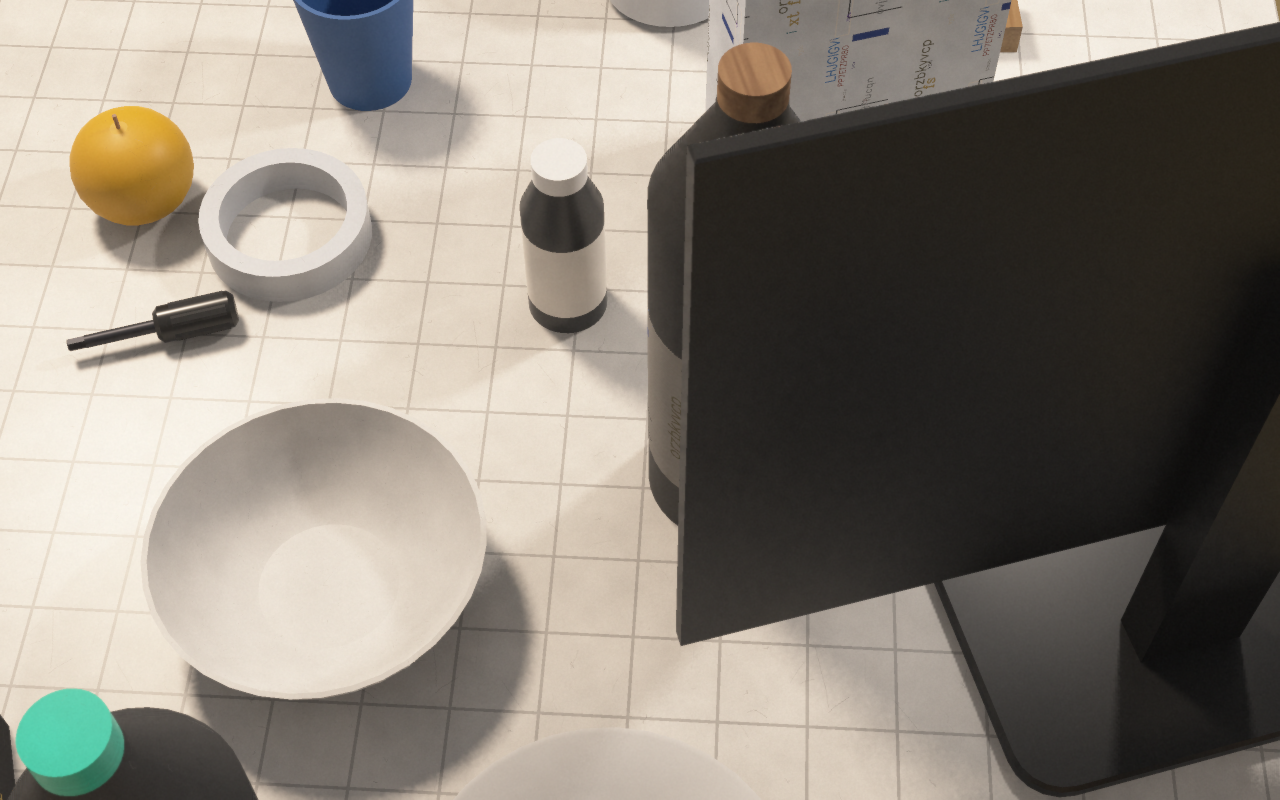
**Question:** please estimate depth for the bottle @ [563, 239]
**Answer:** 962 millimetres

**Question:** Range to the bowl @ [313, 548]?
**Answer:** 949 millimetres

**Question:** How far away from the viewer does the spot at [837, 604] sit?
**Answer:** 813 millimetres

**Question:** Compute the depth of the screwdriver @ [173, 321] in camera coordinates.
**Answer:** 1013 millimetres

**Question:** Give an estimate of the distance between the screwdriver @ [173, 321] and the bowl @ [313, 548].
**Answer:** 167 millimetres

**Question:** How far is the spot at [210, 569] from me, looking through this camera?
**Answer:** 929 millimetres

**Question:** How far into the scene is the spot at [174, 181], counting from the camera?
**Answer:** 1048 millimetres

